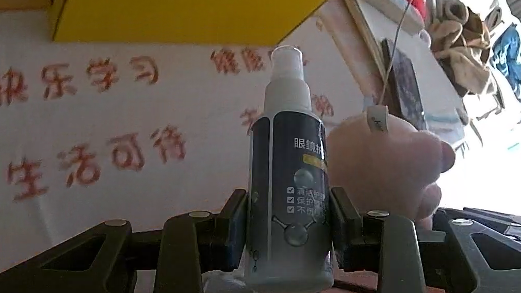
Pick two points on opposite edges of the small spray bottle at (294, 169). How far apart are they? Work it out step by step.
Real span ≈ 2.8 cm
Endpoints: (250, 169), (325, 169)
Apparent span = 325 - 250 = 75 px
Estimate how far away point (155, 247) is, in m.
0.089
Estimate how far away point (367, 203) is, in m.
0.203
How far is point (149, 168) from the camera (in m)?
0.252
